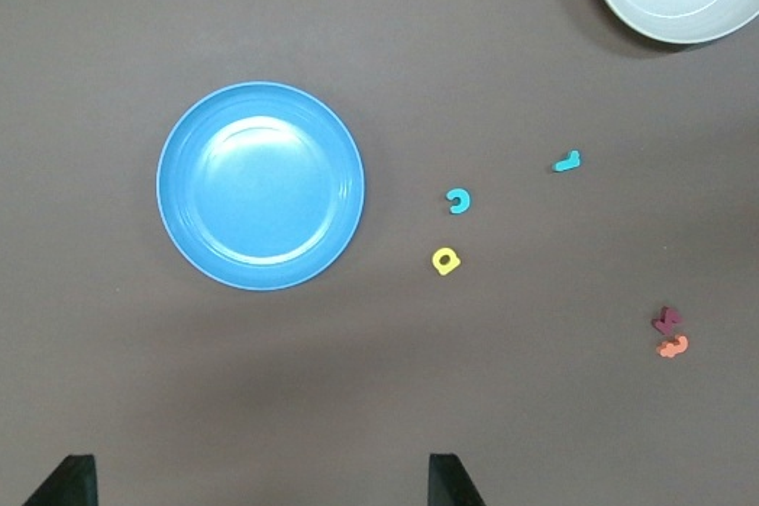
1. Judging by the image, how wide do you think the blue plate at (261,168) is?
~19.7 centimetres
